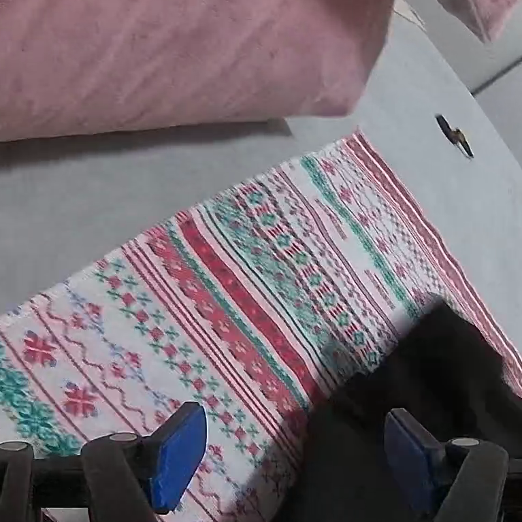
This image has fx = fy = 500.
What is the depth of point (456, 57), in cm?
177.1
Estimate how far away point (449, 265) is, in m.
0.510
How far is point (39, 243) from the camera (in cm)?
20.4
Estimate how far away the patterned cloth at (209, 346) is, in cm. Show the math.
Actual size ≈ 15.5 cm
Edges: (155, 226), (279, 501)
Size in pixels = √((279 - 155)² + (501 - 226)²) = 302 px
Distance from the camera = focal length × actual size / size in pixels = 500 × 15.5 / 302 = 25.7 cm
